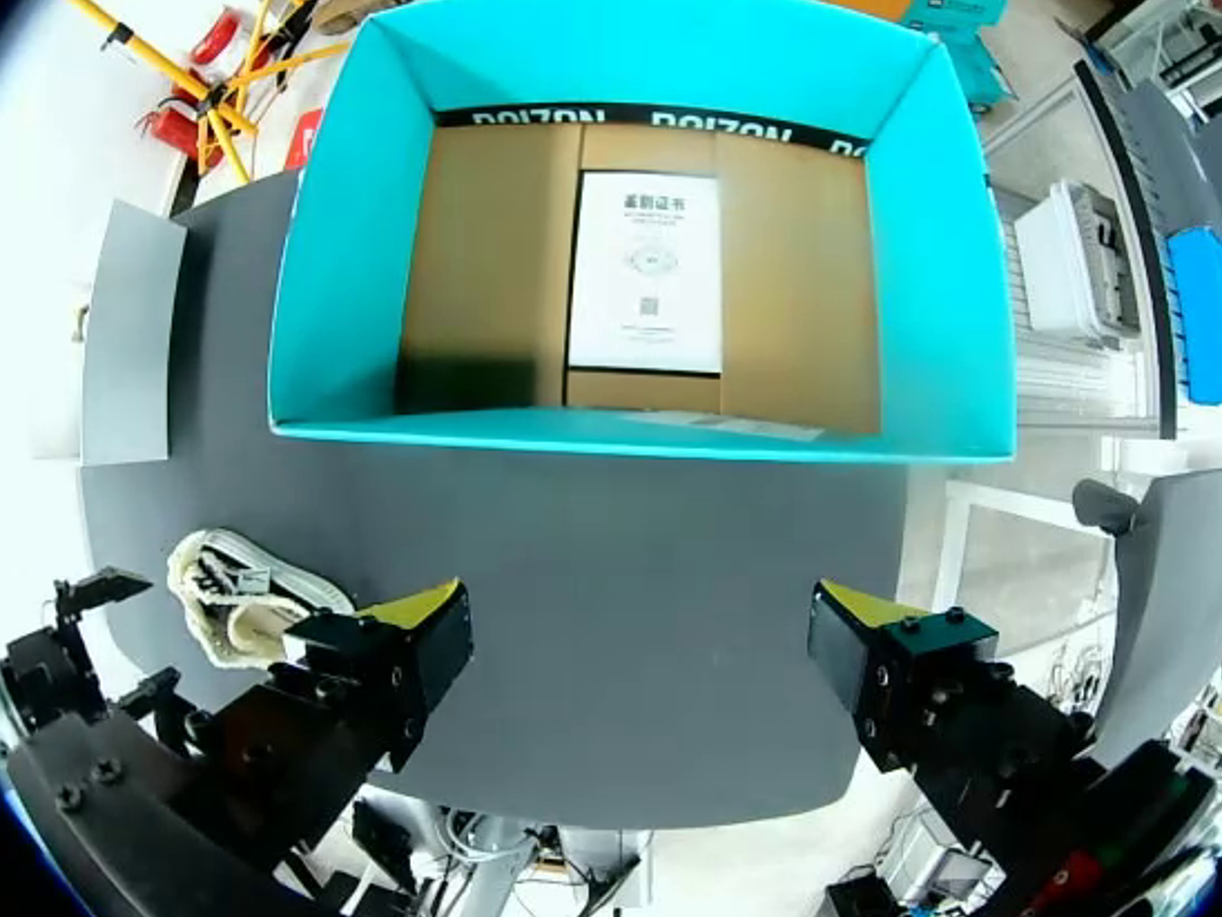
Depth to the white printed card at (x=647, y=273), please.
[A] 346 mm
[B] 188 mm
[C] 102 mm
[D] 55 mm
A
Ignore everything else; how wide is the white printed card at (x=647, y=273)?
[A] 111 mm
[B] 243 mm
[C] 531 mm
A
